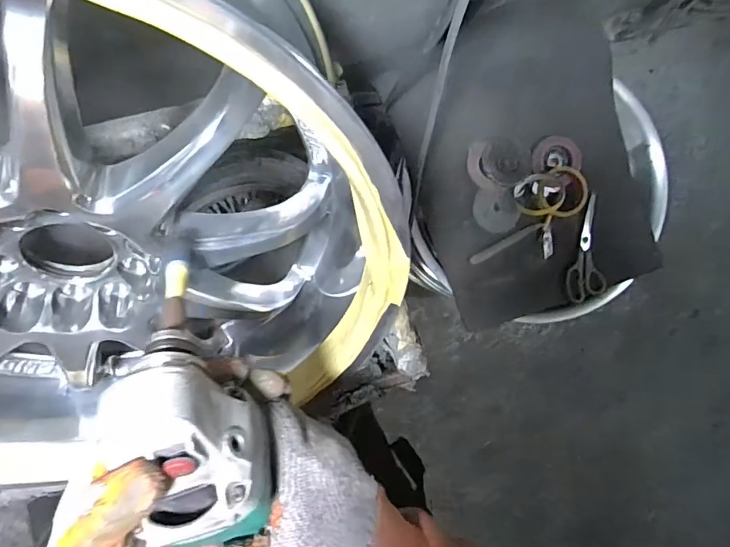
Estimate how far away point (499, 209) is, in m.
0.825
